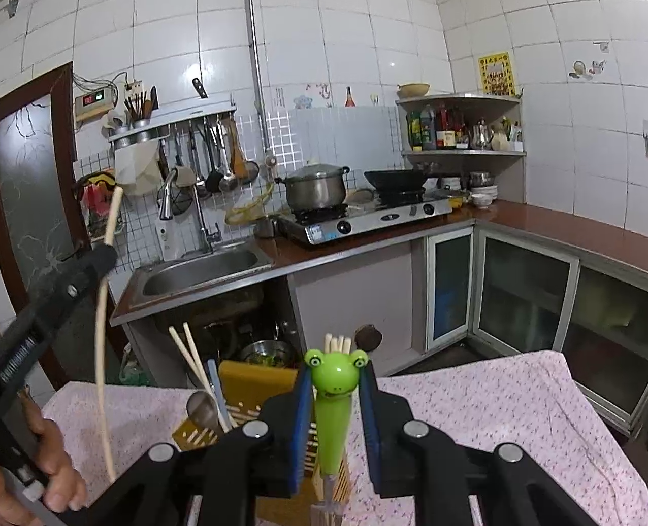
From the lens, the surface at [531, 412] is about 33 cm away.
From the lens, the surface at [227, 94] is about 130 cm away.
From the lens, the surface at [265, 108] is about 138 cm away.
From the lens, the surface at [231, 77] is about 128 cm away.
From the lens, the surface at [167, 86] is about 116 cm away.
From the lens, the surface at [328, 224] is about 113 cm away.
